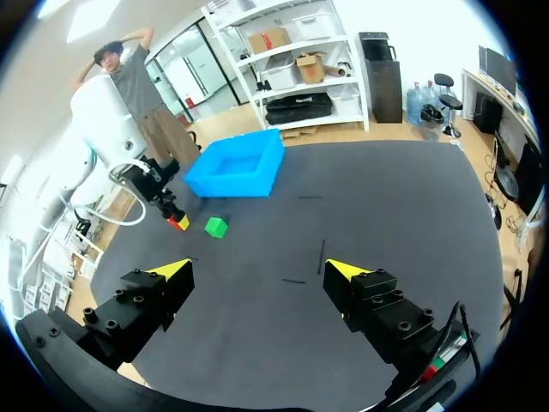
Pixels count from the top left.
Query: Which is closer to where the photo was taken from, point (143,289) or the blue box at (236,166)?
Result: Point (143,289)
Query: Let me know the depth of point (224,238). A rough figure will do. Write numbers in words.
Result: Thirty-six centimetres
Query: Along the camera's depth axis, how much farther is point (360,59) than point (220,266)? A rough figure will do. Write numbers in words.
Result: Ninety-three centimetres
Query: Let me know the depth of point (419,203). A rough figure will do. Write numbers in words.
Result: Twenty-four centimetres
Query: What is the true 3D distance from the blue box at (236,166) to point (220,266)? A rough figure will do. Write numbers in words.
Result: Thirty centimetres
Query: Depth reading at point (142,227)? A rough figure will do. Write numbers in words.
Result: Fifty-two centimetres
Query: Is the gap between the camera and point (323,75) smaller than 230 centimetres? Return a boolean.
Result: True
